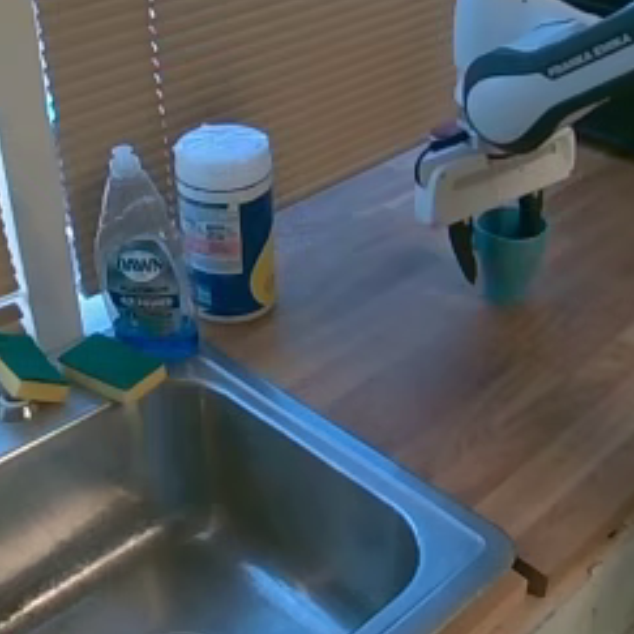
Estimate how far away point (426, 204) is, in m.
1.11
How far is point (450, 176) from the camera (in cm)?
110.1
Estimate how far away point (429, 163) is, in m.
1.10
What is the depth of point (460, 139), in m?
1.10
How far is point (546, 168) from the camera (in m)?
1.16
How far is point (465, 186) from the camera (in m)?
1.12
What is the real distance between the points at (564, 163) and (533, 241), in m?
0.10
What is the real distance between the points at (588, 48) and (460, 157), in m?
0.25
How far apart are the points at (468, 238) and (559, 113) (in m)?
0.28
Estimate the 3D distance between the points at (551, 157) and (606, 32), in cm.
31.6
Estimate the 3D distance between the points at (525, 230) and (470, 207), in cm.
11.6
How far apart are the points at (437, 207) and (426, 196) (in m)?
0.02
